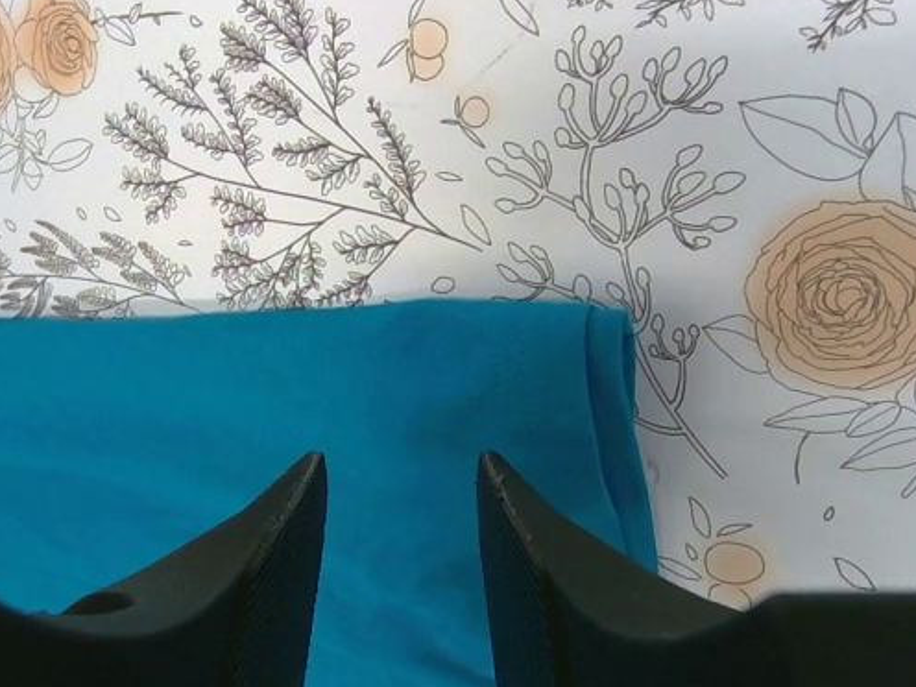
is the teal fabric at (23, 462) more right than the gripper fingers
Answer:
no
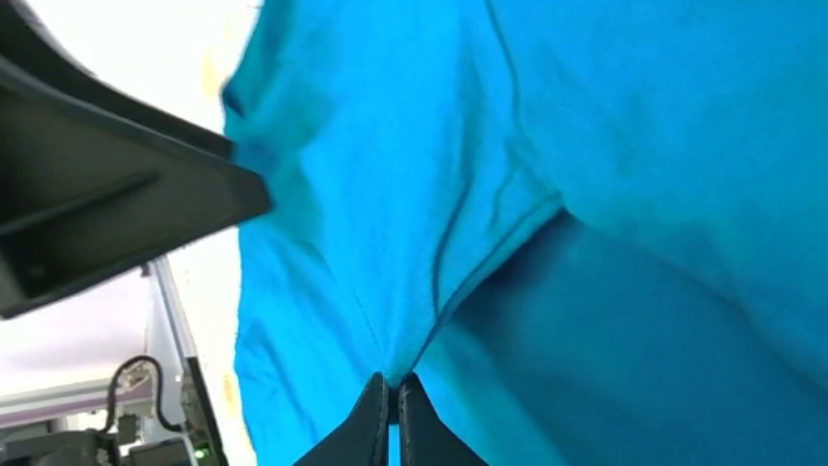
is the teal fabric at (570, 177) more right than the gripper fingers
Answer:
yes
